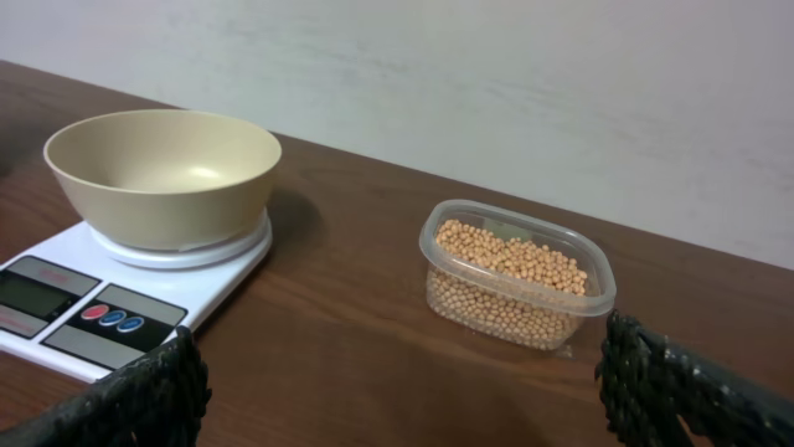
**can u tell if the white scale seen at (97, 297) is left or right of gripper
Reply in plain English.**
With the gripper as reference, the white scale seen at (97, 297) sits to the left.

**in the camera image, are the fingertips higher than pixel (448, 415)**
Yes.

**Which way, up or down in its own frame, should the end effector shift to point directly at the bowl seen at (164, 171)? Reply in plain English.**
In the gripper's frame, the vertical direction toward the bowl seen at (164, 171) is down.

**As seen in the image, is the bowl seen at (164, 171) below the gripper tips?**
No.

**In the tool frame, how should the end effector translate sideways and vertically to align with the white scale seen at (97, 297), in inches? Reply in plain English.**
Aligning the claw with the white scale seen at (97, 297) in gripper coordinates takes 8.3 in to the left and 3.8 in down.

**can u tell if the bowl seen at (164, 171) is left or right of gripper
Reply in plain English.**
With the gripper as reference, the bowl seen at (164, 171) sits to the left.

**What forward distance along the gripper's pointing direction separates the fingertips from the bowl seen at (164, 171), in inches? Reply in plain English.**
Depth-wise, along the approach, the bowl seen at (164, 171) lies in front of the fingers by 11.9 in.

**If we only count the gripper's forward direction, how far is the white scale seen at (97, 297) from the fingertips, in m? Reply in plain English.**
Along the gripper's pointing direction, the white scale seen at (97, 297) lies ahead of the fingertips by 0.163 m.

